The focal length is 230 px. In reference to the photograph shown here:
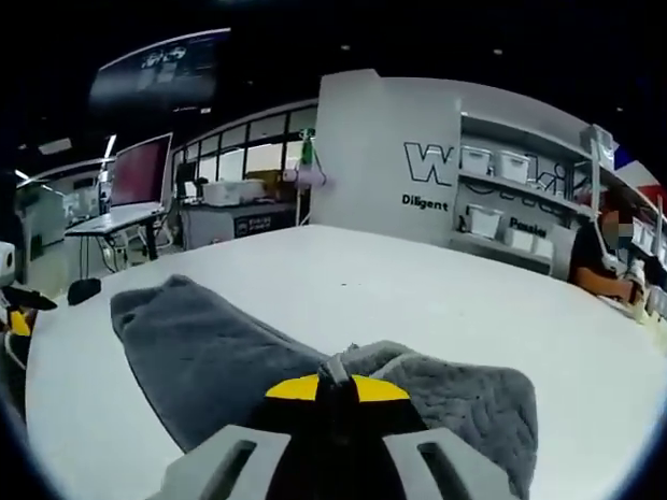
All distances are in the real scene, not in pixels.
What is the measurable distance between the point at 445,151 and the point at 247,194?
2.237 metres

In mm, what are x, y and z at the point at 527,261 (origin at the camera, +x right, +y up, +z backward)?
(2101, -74, -1798)

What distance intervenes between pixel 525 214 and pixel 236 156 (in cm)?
501.1

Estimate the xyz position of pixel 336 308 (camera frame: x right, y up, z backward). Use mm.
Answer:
(4, -91, -350)

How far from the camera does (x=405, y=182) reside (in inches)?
95.92

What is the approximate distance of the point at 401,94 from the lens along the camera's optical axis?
2.165 m

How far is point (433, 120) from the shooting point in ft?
6.950

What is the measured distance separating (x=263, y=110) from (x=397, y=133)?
8.603 feet

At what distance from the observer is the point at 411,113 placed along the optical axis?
7.195 feet

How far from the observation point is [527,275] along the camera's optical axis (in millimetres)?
617

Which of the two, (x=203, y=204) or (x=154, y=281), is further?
(x=203, y=204)

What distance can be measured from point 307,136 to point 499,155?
1.948 m

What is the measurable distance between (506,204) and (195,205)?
3.456m

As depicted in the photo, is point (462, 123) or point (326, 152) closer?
point (462, 123)

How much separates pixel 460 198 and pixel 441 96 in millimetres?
1261

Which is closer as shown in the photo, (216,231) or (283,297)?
(283,297)

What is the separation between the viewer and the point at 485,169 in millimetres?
1569

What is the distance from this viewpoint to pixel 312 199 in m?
2.865

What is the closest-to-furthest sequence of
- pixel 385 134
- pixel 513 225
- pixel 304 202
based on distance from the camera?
pixel 513 225 < pixel 385 134 < pixel 304 202

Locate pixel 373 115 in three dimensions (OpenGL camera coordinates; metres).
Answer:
(0.473, 1.632, -2.366)

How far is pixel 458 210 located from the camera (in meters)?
2.201

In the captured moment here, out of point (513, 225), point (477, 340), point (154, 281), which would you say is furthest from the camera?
point (513, 225)

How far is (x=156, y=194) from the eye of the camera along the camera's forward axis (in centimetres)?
53.2
